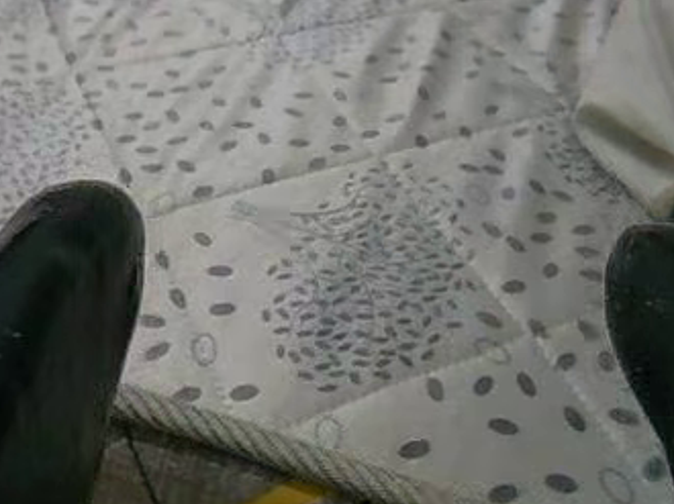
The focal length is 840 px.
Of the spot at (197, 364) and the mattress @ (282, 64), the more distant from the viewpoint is the mattress @ (282, 64).
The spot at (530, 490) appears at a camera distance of ten inches.
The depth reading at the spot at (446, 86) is fifteen inches.
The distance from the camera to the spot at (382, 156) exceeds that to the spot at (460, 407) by three inches.
